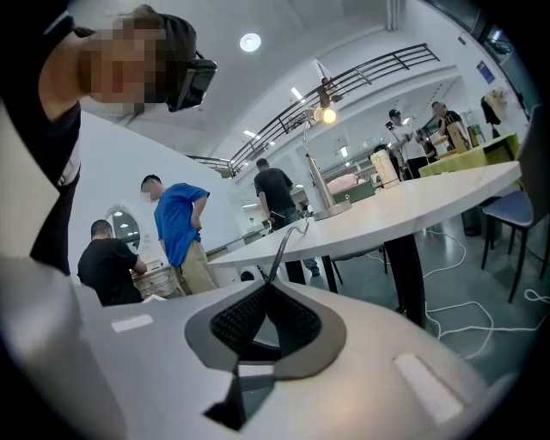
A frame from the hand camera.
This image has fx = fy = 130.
Operator: What's the z-distance of point (354, 296) from the camera, in centimeters? Use a full sentence.
Robot: The distance from the camera to point (354, 296) is 83.9 centimetres.
Operator: Report the depth value at point (333, 114). Give it in centimeters. Use a full sentence.
Robot: In this image, the depth of point (333, 114) is roughly 39.1 centimetres.
Operator: Please report the distance between the lens and point (293, 264). Give it in centimeters. Use a full sentence.
Robot: The distance from the camera to point (293, 264) is 40.0 centimetres.
Operator: So how far away from us is point (225, 141) in this picture, in centimeters? Use a full sentence.
Robot: In camera coordinates, point (225, 141) has a depth of 573.7 centimetres.
Operator: How much is the distance from point (225, 141) to point (293, 264), in centimeters? Use a full sentence.
Robot: The estimated distance from point (293, 264) to point (225, 141) is 704.0 centimetres.
